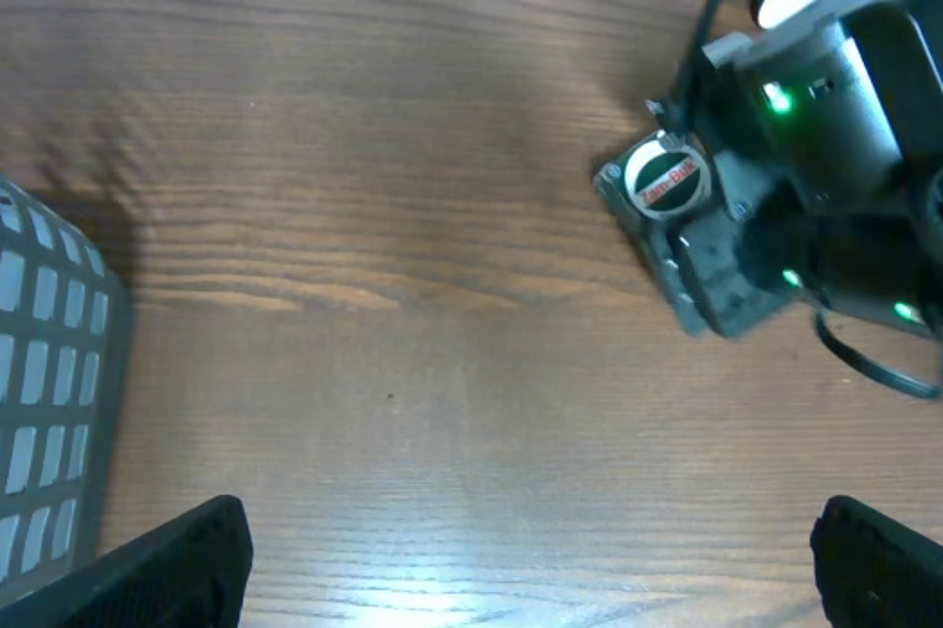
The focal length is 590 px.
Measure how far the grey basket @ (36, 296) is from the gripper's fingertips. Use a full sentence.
Right now, the grey basket @ (36, 296) is 0.264 metres from the gripper tips.
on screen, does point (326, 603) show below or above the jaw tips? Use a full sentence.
In the photo, point (326, 603) is below the jaw tips.
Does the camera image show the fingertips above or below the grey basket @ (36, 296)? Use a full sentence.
The fingertips appear below the grey basket @ (36, 296) in the camera image.
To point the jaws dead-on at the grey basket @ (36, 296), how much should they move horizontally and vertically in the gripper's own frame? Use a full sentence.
To center the grey basket @ (36, 296) on the tool axis, the gripper moves 0.210 metres left and 0.025 metres down.
